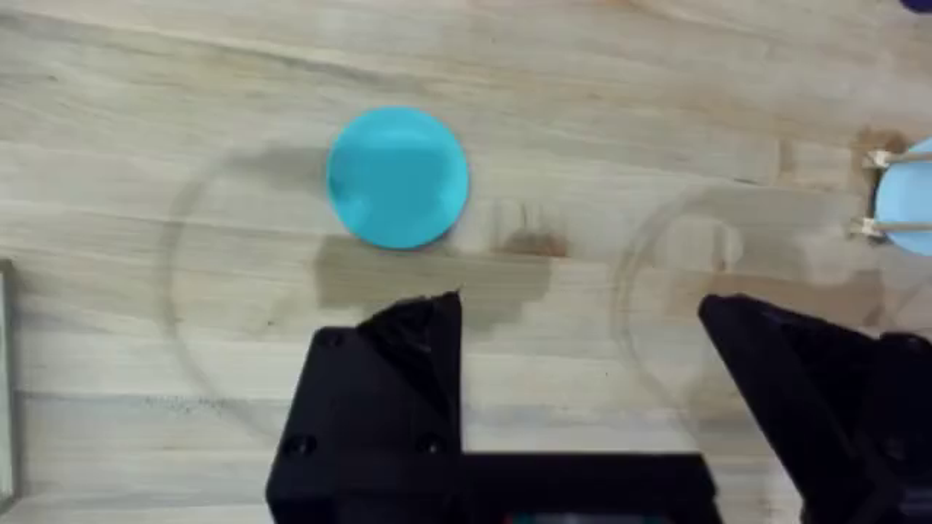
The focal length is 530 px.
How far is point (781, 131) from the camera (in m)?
0.52
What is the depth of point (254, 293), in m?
0.42
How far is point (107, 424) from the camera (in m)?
0.41
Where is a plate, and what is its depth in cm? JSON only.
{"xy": [396, 178], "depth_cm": 43.6}
